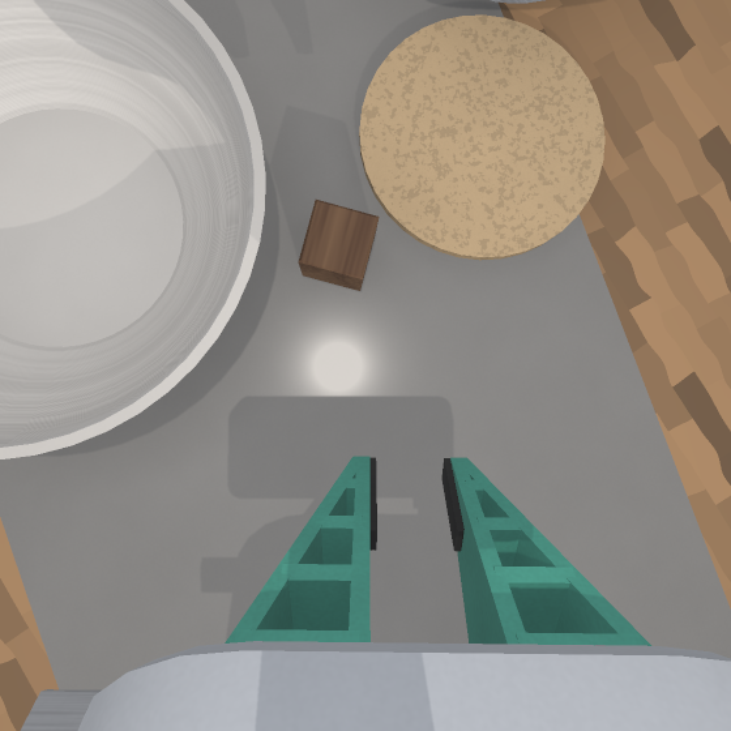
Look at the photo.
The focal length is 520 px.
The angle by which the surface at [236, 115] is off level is 68°.
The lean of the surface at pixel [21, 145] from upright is 90°.
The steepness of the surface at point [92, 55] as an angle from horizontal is 43°.
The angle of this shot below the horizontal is 86°.
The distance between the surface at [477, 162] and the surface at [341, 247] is 7 cm.
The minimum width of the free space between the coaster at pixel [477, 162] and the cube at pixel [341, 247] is 1 cm.
